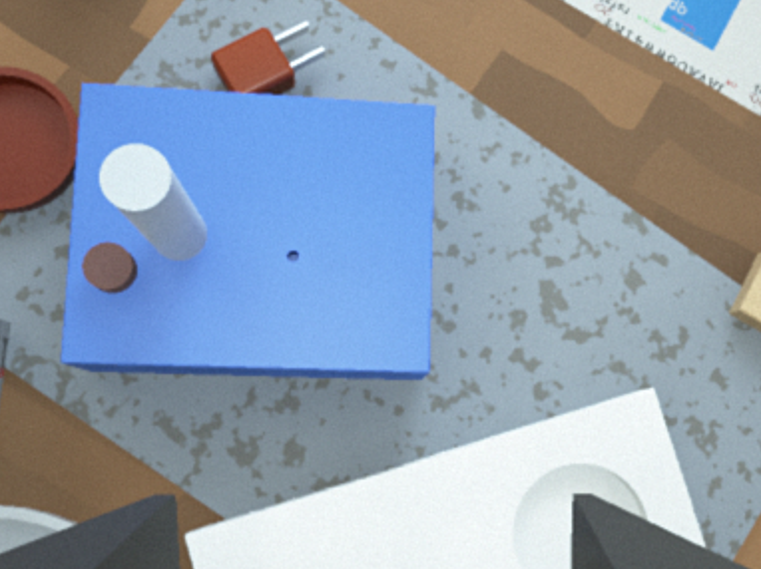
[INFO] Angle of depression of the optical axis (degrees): 79
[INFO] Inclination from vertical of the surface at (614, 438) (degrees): 90
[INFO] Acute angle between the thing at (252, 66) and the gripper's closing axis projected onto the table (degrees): 31
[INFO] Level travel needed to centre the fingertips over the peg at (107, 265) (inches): 5
